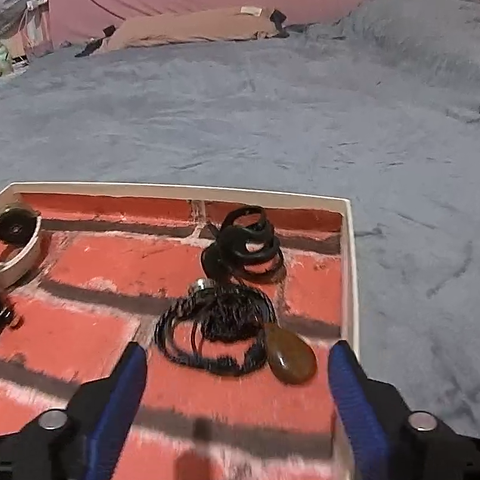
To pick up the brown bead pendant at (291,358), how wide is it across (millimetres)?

I'd estimate 25 mm.

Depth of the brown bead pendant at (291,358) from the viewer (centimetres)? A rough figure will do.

It's roughly 19 cm from the lens.

